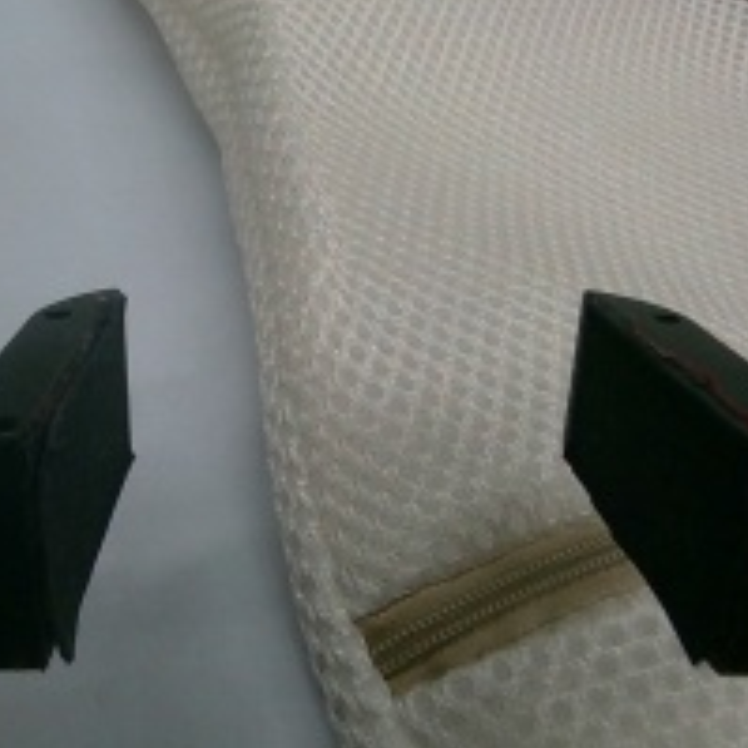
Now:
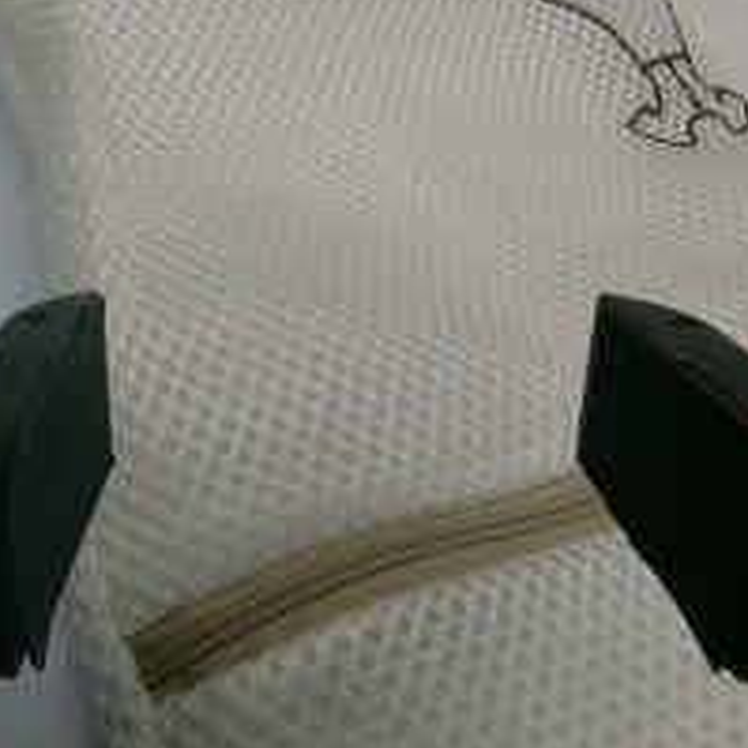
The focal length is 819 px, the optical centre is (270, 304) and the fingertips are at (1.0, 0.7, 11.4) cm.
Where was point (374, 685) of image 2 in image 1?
[653, 685]
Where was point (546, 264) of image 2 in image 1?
out of view
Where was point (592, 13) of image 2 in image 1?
out of view
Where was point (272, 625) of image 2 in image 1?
[525, 610]
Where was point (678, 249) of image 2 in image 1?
out of view
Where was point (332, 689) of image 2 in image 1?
[607, 686]
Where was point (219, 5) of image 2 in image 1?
out of view
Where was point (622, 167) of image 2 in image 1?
out of view
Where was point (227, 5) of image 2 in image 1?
out of view
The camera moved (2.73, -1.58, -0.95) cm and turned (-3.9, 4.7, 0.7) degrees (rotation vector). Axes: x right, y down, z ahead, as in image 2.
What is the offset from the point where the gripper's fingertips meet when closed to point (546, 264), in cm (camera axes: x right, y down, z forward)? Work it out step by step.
Same point in image 1: out of view, so can't triangulate
Estimated depth ~ 19.6 cm
Right of the camera = (x - centre x) * depth / focal length = (546 - 270) * 19.6 / 819 = 6.6 cm
Down from the camera = (y - centre y) * depth / focal length = (264 - 304) * 19.6 / 819 = -1.0 cm
From the fingertips = (right, down, depth) - fingertips = (6.6, -1.0, 19.6) - (1.0, 0.7, 11.4) = (5.6, -1.7, 8.2) cm
Between the fingers? no
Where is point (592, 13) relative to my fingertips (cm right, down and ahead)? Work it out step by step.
Same point in image 1: out of view, so can't triangulate
Estimated depth ~ 24.4 cm
Right of the camera = (x - centre x) * depth / focal length = (592 - 270) * 24.4 / 819 = 9.6 cm
Down from the camera = (y - centre y) * depth / focal length = (13 - 304) * 24.4 / 819 = -8.7 cm
From the fingertips = (right, down, depth) - fingertips = (9.6, -8.7, 24.4) - (1.0, 0.7, 11.4) = (8.6, -9.4, 13.0) cm
Between the fingers? no
